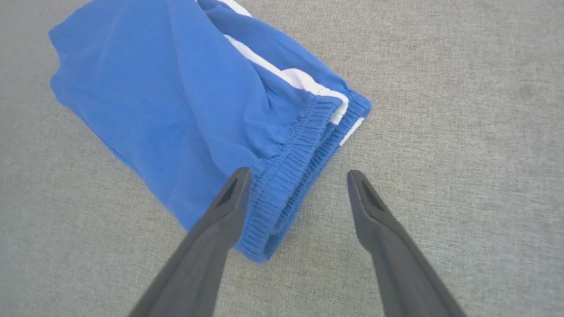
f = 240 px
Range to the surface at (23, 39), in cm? 28.8
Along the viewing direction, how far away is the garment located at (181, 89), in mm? 164
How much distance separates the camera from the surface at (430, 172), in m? 0.142
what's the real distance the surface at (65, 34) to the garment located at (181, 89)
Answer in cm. 16.4
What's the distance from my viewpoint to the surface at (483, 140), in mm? 139
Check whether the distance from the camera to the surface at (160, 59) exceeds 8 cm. yes
